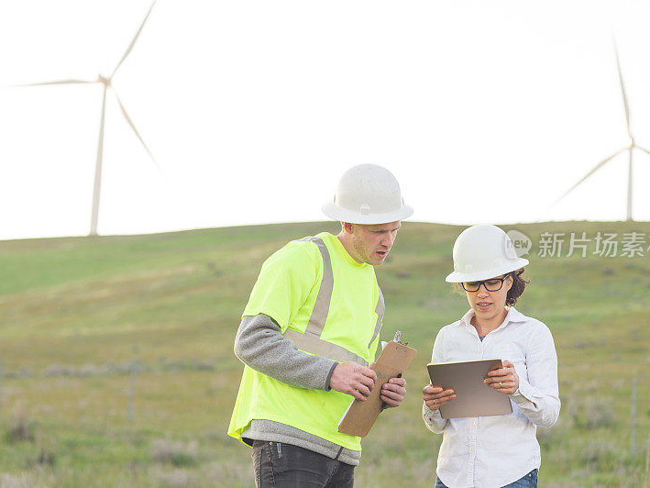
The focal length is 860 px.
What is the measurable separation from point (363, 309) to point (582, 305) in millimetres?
44929

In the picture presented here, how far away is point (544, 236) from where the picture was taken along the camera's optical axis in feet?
190

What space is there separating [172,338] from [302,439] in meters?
42.4

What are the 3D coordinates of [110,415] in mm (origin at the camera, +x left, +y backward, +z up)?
(4956, -19955, -3973)

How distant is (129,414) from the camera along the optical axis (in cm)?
1926

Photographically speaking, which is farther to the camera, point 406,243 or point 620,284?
point 406,243

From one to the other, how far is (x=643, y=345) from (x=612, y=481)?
1021 inches

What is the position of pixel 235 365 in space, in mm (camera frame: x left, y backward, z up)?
(3458, -33164, -4678)

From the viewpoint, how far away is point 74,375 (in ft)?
102

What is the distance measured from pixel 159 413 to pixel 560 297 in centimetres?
3259

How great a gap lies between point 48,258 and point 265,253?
21.2 m

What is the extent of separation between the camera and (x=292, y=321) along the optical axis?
336 cm

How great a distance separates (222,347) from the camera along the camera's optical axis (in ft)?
133

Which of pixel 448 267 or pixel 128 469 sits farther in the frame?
pixel 448 267

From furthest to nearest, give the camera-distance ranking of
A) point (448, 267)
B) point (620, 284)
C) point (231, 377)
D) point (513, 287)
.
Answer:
point (448, 267)
point (620, 284)
point (231, 377)
point (513, 287)

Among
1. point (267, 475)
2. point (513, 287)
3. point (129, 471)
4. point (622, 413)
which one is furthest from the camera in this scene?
point (622, 413)

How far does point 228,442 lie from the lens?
50.9ft

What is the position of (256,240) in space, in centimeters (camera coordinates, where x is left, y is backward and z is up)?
(604, -7569, 28)

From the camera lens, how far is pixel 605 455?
12131mm

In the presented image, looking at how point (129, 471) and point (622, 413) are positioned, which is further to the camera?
point (622, 413)

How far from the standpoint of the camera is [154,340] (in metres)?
44.5

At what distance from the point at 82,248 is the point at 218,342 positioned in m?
40.5

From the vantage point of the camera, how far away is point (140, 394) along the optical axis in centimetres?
2451
